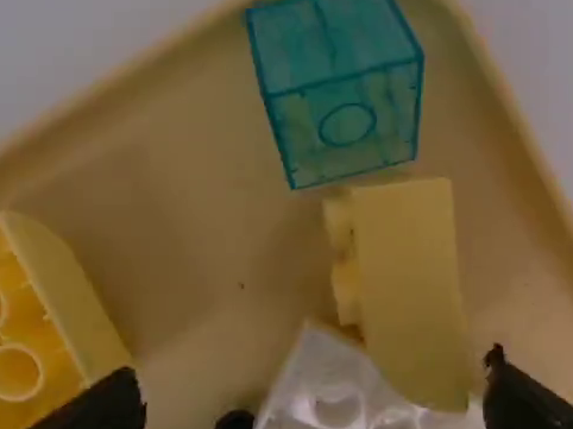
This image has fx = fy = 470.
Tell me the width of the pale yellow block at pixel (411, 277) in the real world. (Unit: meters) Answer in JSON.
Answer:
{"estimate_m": 0.026}
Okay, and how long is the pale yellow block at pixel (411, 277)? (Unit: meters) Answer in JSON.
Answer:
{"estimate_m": 0.044}
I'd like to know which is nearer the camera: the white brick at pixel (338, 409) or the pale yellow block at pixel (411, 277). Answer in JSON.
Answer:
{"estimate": "pale yellow block"}
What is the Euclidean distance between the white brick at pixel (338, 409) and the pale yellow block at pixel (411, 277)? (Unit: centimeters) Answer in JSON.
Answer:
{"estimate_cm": 4.4}
